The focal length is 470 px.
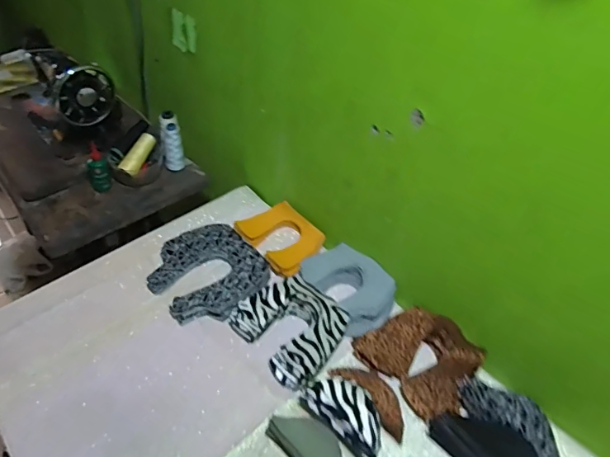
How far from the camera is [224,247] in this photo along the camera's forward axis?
0.88m

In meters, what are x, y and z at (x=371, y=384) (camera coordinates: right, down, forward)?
(0.092, 0.226, 0.727)

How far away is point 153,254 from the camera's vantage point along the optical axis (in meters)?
0.86

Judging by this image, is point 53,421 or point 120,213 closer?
point 53,421

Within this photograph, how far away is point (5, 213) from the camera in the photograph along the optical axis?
1988mm

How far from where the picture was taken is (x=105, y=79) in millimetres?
991

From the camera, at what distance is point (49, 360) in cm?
69.3

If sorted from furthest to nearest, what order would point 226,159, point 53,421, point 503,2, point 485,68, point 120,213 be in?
point 226,159 → point 120,213 → point 53,421 → point 485,68 → point 503,2

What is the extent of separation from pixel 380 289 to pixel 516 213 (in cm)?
25.4

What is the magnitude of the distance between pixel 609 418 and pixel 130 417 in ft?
2.05

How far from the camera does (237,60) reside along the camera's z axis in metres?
0.91

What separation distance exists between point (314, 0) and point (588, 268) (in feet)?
1.68

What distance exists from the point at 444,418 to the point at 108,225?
700mm

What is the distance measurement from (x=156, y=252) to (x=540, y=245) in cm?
61.4

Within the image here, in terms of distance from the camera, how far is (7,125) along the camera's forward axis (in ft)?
3.69

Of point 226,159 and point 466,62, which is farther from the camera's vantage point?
point 226,159

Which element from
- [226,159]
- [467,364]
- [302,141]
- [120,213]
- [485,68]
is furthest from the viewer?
[226,159]

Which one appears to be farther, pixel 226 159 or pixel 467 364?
pixel 226 159

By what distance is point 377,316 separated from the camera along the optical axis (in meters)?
0.80

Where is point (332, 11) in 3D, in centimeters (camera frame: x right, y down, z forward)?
(3.7, -31.7, 68.7)

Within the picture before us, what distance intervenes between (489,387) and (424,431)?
11.6 centimetres

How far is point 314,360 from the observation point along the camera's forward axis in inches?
27.80

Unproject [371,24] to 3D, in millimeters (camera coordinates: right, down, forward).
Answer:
(86, -274, 638)
